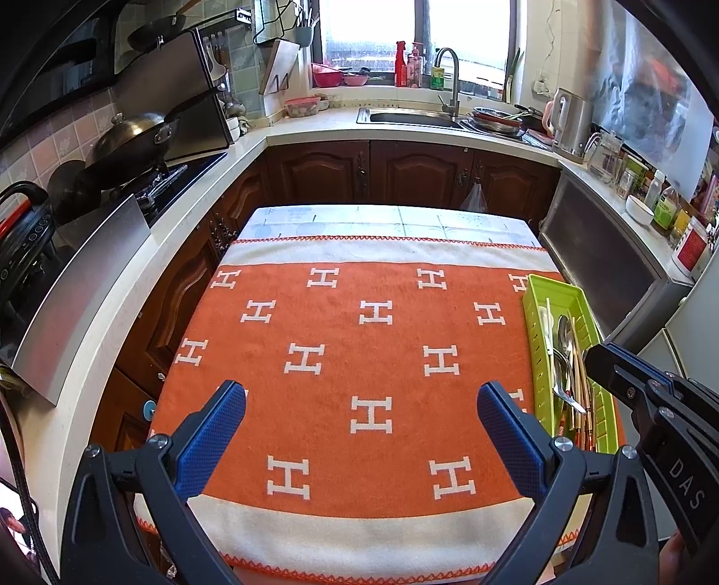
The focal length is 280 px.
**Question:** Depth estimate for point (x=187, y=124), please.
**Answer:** 62.0 centimetres.

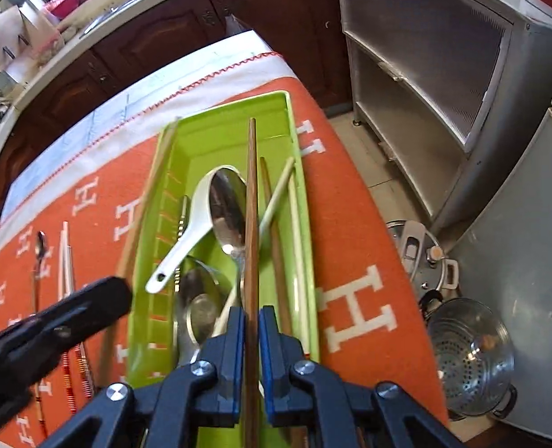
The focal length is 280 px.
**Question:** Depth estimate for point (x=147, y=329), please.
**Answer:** 15.6 centimetres.

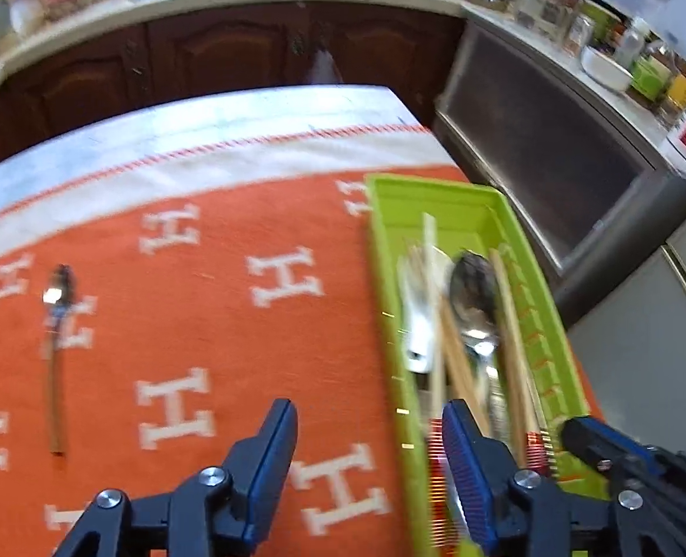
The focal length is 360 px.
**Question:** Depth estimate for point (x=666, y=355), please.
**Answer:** 39.8 centimetres.

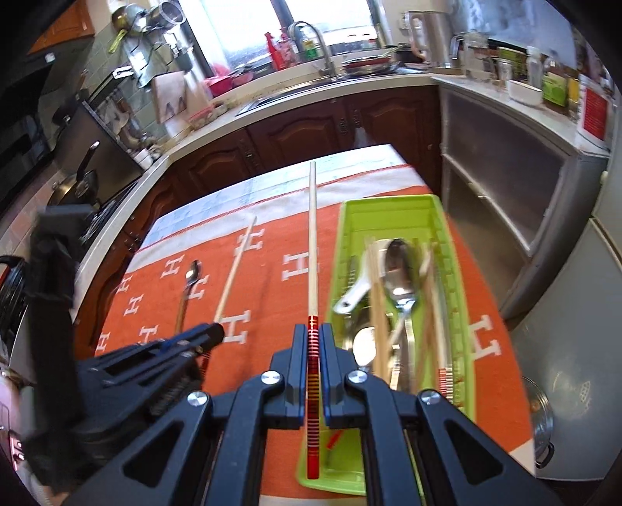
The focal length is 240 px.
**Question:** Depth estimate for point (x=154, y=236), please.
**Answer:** 52.0 centimetres.

